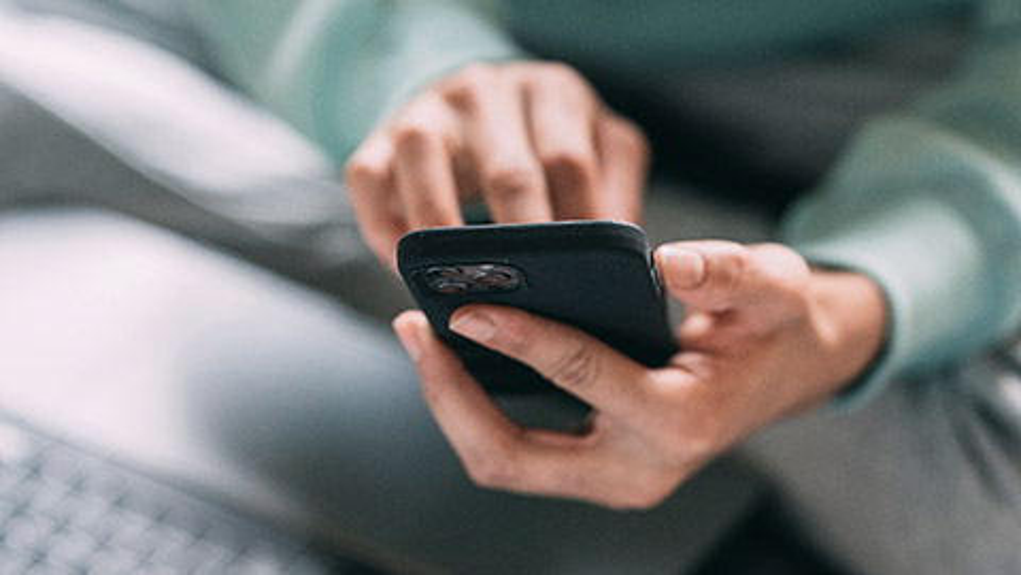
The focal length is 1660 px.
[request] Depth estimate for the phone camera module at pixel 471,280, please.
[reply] Approx. 47.4 centimetres
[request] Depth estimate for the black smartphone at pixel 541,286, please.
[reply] Approx. 47.7 centimetres
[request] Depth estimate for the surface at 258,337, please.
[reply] Approx. 65.4 centimetres
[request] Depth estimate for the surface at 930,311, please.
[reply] Approx. 59.8 centimetres
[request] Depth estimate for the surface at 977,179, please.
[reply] Approx. 61.1 centimetres
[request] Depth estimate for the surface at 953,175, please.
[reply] Approx. 62.0 centimetres
